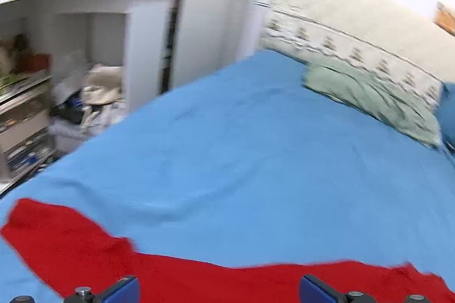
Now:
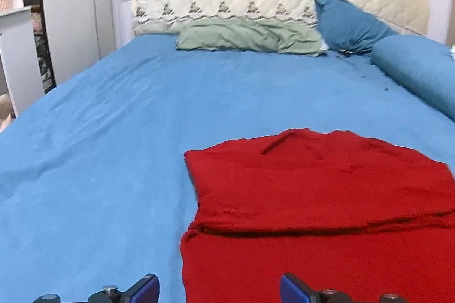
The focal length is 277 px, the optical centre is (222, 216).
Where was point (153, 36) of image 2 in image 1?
[279, 55]
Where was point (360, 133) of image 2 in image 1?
[449, 280]
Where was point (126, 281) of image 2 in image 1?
out of view
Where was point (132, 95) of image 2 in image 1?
[262, 142]
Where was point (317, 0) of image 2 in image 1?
[444, 84]
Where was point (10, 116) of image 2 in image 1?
[117, 90]
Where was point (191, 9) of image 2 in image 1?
[325, 44]
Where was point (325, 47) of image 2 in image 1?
[438, 140]
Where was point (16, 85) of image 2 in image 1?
[133, 63]
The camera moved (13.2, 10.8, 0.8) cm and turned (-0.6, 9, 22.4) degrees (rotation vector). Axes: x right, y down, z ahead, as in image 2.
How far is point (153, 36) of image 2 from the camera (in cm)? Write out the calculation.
Same point in image 1: (279, 55)
Lens distortion: too large to triangulate
Depth ≈ 117.4 cm
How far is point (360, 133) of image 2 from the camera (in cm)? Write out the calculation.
Same point in image 1: (449, 280)
Lens distortion: too large to triangulate
Depth ≈ 44.6 cm
